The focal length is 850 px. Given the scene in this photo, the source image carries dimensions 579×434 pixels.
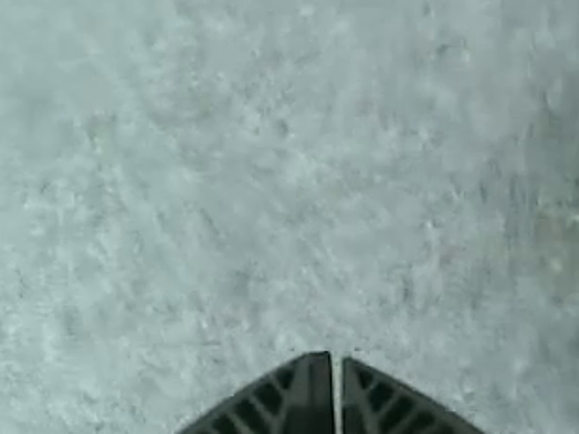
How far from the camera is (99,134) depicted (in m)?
0.367

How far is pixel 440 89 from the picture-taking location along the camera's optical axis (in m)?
0.330

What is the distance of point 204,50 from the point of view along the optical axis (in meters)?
0.362

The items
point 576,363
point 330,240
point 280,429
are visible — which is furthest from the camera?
point 330,240

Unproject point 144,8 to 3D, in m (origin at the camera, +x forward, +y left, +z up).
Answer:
(0.374, 0.061, 0.089)

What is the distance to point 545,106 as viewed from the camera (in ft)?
1.037

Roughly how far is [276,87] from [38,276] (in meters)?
0.124

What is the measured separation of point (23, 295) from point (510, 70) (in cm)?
21.5

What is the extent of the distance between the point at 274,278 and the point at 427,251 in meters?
0.060

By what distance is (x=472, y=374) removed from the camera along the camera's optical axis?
30.2cm

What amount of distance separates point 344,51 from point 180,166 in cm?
8.1

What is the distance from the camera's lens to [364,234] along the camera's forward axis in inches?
12.81

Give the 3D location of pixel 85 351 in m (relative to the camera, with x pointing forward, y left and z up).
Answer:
(0.347, 0.080, -0.053)

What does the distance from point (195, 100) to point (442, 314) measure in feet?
0.443

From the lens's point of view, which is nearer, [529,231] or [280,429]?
[280,429]

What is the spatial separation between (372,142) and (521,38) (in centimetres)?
7.0

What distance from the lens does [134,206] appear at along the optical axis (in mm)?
355

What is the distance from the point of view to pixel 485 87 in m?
0.325

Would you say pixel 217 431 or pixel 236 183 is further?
pixel 236 183

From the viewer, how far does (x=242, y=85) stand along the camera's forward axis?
354 mm

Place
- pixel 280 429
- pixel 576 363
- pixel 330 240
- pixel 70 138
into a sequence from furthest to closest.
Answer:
pixel 70 138 > pixel 330 240 > pixel 576 363 > pixel 280 429

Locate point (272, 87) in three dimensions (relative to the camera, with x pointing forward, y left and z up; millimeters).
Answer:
(350, 7, 53)

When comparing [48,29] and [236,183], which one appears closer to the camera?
[236,183]
